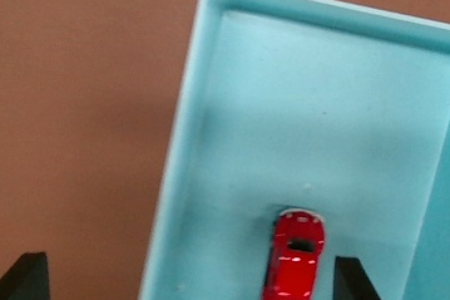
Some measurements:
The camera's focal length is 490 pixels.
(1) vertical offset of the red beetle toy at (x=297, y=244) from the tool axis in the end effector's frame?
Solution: down: 9.3 cm
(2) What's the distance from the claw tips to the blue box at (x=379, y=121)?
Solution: approximately 30.9 cm
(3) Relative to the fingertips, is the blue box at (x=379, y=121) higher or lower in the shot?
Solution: higher
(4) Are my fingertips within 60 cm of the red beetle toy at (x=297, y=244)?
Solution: yes
